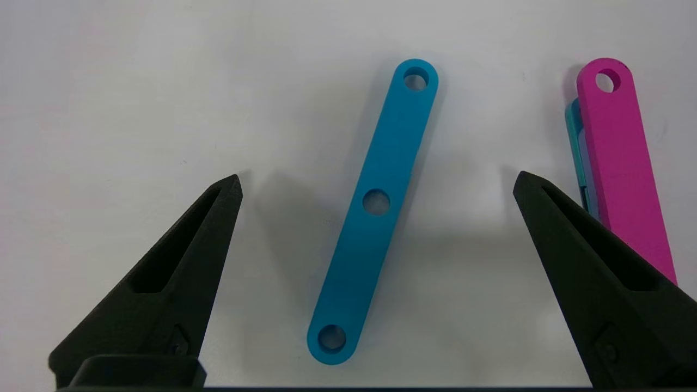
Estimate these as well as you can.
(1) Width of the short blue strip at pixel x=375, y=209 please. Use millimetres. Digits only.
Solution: 18
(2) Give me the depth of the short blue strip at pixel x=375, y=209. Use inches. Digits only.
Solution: 5.3
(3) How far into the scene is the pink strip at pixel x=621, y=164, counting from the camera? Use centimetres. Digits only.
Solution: 12.9
